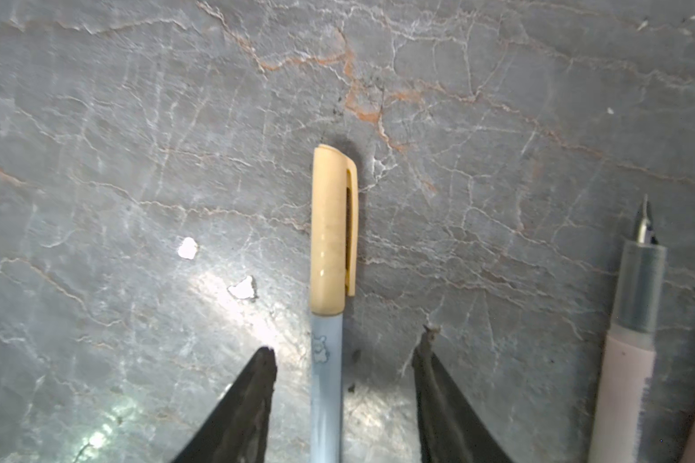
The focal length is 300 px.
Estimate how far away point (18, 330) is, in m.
0.141
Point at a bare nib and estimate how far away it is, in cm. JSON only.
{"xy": [643, 230], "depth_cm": 10.6}
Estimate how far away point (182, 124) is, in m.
0.134
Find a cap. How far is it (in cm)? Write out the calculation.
Position in the image: (334, 189)
Opposite edges: (311, 229), (357, 231)
Size in pixels = sqrt((357 - 311)^2 + (231 - 229)^2) = 46 px
True size: about 1.8 cm
Depth = focal length * true size / size in pixels = 300 * 1.8 / 46 = 11.7 cm
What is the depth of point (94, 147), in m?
0.140
